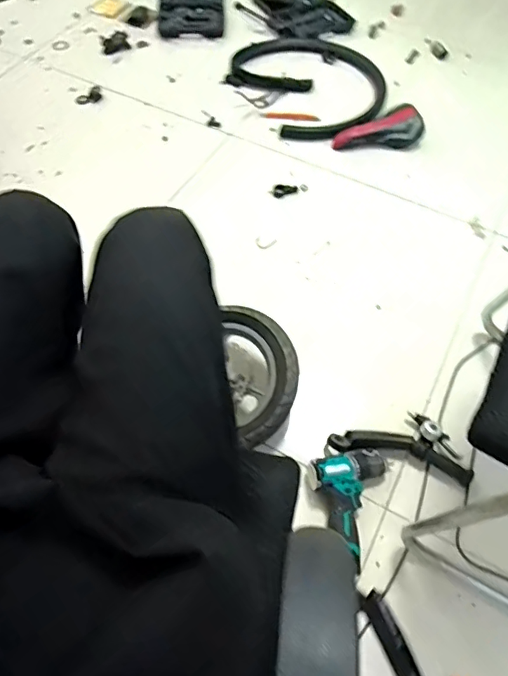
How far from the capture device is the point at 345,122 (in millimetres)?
1460

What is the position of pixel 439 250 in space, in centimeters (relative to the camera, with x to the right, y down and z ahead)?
(46.6, -22.0, 124.1)

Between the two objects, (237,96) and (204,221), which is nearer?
(204,221)

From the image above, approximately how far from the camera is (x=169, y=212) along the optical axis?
0.533 m

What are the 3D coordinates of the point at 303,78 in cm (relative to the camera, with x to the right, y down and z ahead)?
(16.3, -85.0, 161.2)

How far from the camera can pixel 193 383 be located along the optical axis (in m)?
0.431

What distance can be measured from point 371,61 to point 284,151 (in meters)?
0.541

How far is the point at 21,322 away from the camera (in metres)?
0.468

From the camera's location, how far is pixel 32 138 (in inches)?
55.55

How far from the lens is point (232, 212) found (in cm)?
126.6

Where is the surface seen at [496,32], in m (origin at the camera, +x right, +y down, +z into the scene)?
(0.987, -1.246, 2.005)

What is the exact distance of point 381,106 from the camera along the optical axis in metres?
1.490

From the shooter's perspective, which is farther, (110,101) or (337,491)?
(110,101)

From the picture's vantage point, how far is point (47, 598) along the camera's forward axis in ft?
1.011

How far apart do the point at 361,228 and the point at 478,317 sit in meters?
0.362

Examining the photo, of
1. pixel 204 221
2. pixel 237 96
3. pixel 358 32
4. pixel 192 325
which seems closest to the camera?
pixel 192 325

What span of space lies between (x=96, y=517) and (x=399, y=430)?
0.776 meters

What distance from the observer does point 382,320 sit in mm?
1133

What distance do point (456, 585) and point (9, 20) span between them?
2144 mm

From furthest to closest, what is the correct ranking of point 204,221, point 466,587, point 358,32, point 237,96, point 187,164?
point 358,32
point 237,96
point 187,164
point 204,221
point 466,587

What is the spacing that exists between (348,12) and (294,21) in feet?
0.759

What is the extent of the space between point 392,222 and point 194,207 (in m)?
0.516

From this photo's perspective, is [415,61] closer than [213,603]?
No
